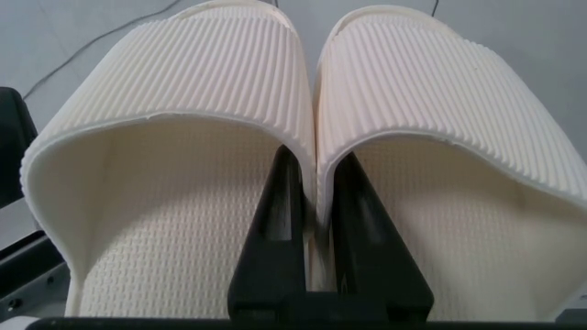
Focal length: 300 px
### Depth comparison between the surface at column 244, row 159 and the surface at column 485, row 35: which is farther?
The surface at column 485, row 35

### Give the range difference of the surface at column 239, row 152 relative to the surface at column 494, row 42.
-22.4cm

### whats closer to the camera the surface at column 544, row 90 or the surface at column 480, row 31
The surface at column 544, row 90

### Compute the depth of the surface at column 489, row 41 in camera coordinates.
35.4cm

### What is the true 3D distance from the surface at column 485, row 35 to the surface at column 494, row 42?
1.4cm

